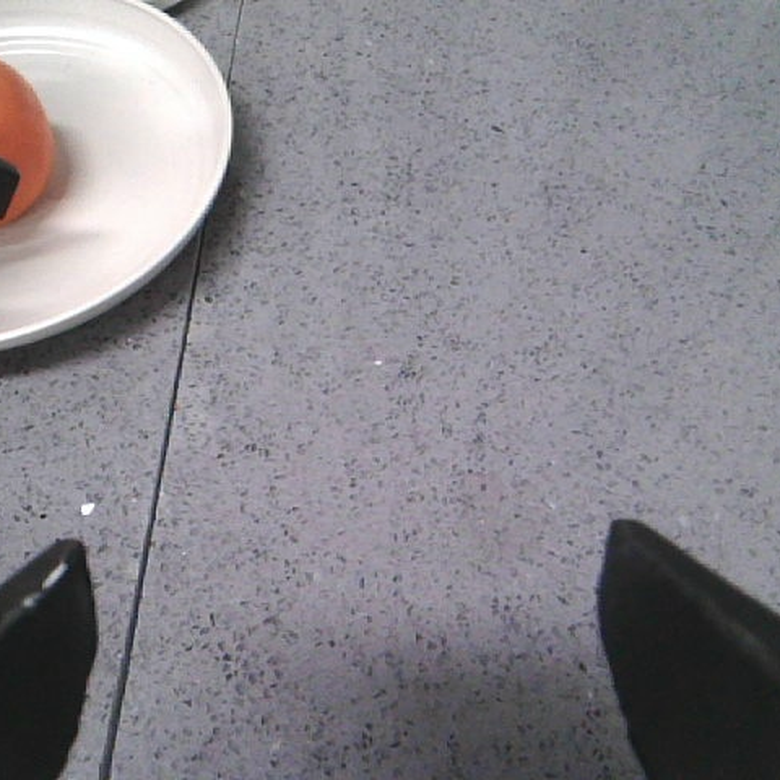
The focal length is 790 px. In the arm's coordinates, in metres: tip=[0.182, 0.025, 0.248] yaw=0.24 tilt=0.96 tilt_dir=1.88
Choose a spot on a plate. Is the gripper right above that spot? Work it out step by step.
Plate: at (130, 90)
Where the gripper would land: (405, 740)
Offset right in the image ~ -0.102 m
Offset up in the image ~ 0.266 m
Image right, in the arm's axes = (cos(yaw), sin(yaw)) = (cos(0.24), sin(0.24)) = (0.971, 0.238)
Image up, in the arm's axes = (-sin(yaw), cos(yaw)) = (-0.238, 0.971)
Move = offset right * image right + offset up * image up = -0.102 * (0.971, 0.238) + 0.266 * (-0.238, 0.971) = (-0.162, 0.234) m
Target = tip + move = (0.182, 0.025) + (-0.162, 0.234) = (0.020, 0.259) m
Length of the move = sqrt((-0.162)**2 + 0.234**2) = 0.285 m
Lined up (within 0.02 m)? 0.285 >= 0.02, so no
